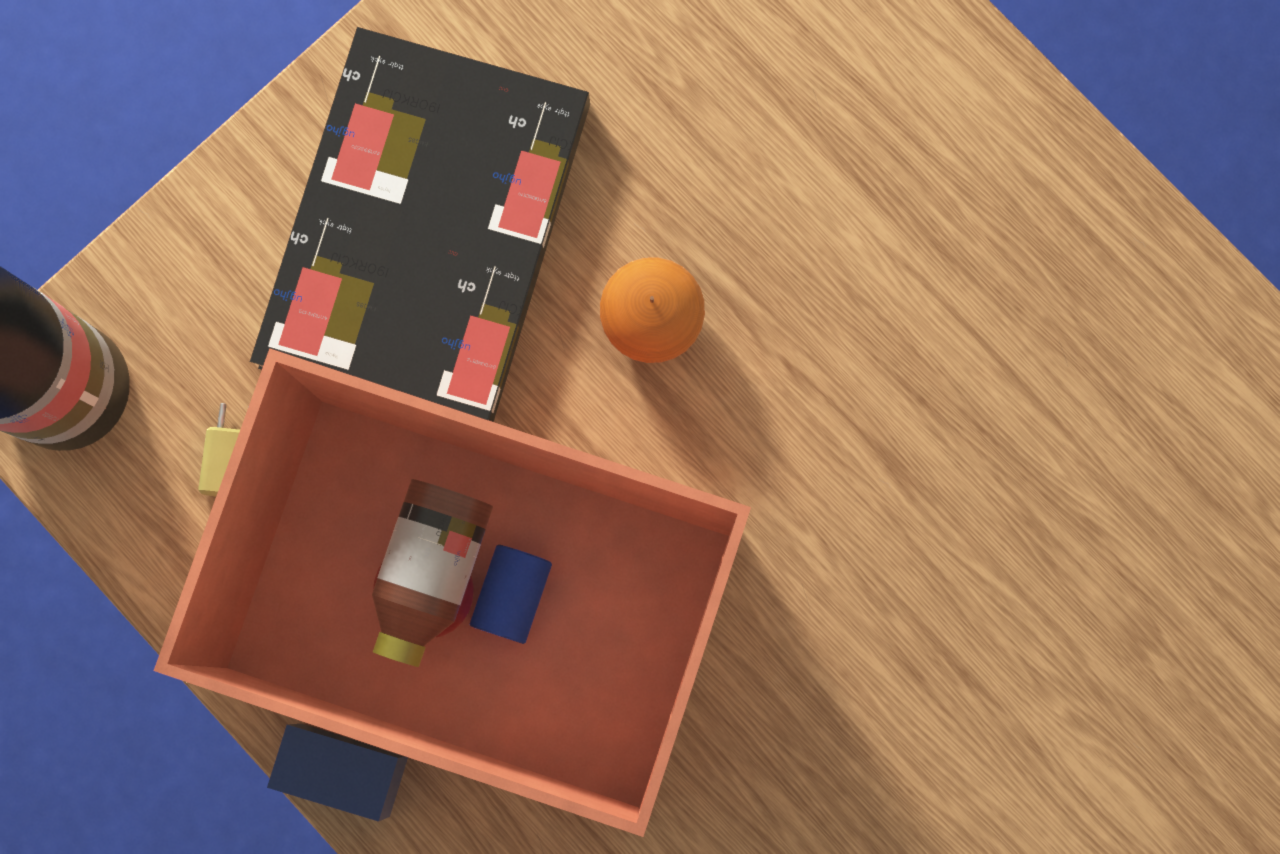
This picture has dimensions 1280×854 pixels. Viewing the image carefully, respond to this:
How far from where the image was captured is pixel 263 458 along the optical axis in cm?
127.6

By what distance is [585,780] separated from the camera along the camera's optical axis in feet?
4.45

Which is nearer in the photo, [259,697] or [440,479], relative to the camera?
[259,697]

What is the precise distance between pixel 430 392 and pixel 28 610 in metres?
0.98

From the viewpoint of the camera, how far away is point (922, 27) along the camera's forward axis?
1.42 m

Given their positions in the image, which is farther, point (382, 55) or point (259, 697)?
point (382, 55)

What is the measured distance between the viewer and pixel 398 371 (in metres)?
1.37

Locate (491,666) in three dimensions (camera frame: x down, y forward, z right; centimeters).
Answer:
(15.8, 136.8, -9.8)

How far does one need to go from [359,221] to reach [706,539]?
0.31 meters

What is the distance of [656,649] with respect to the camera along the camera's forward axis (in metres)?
1.37

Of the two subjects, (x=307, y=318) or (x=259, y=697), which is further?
(x=307, y=318)

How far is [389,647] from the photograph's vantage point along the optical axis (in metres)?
1.27

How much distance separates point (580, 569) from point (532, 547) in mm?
35

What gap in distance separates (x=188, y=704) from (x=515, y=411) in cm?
91.4

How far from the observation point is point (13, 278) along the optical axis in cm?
118.4

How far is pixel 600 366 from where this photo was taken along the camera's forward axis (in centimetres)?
139.6

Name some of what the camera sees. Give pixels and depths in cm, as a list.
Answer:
- book (424,222): 138.0 cm
- block (337,771): 131.0 cm

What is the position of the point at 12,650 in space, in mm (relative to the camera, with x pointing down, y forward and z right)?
(235, 2174, -659)
